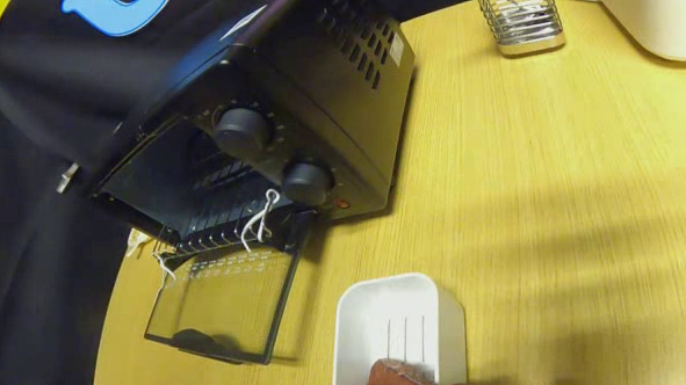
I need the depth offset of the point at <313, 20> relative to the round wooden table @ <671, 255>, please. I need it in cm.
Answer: 10.6
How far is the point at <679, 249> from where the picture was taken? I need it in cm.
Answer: 15.8
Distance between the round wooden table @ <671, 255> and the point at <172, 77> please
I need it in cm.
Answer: 39.5
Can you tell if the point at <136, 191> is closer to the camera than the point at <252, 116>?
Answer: no
